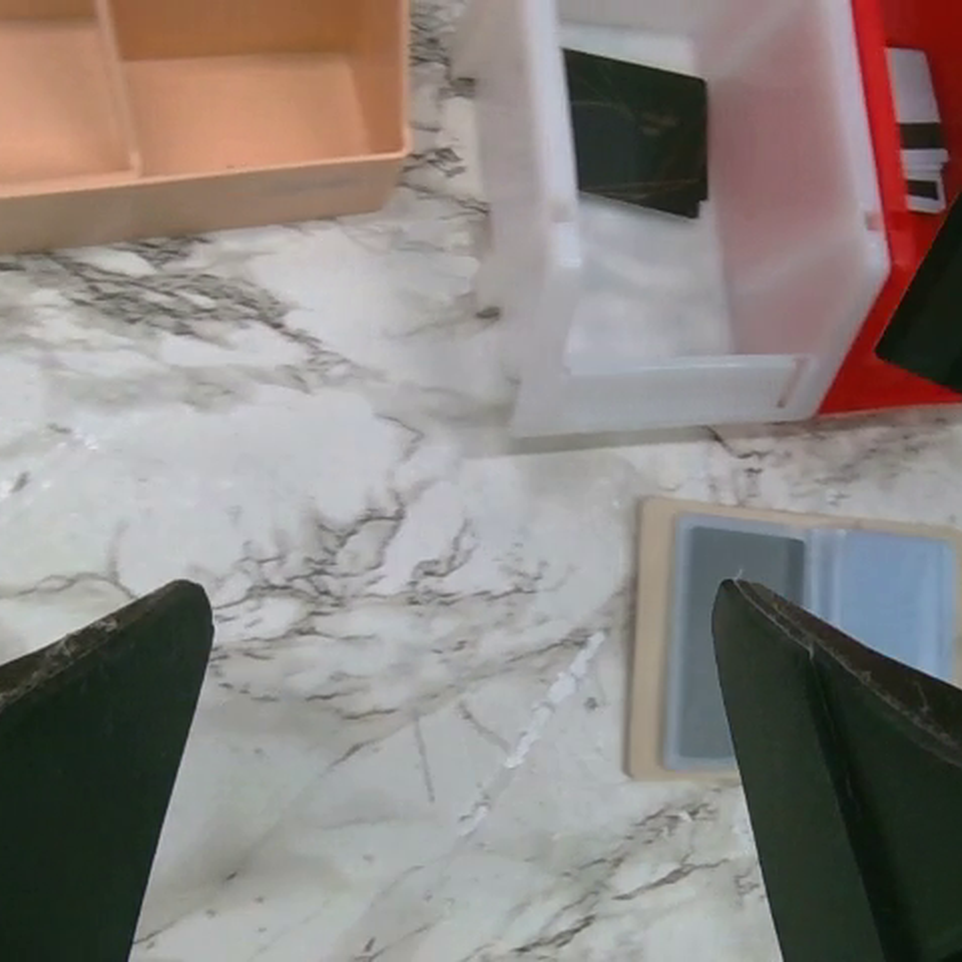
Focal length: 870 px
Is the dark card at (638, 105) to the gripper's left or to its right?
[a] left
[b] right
b
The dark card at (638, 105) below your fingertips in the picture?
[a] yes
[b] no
b
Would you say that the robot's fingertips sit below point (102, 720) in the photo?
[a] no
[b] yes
a
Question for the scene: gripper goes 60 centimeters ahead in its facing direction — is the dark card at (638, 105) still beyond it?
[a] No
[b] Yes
a
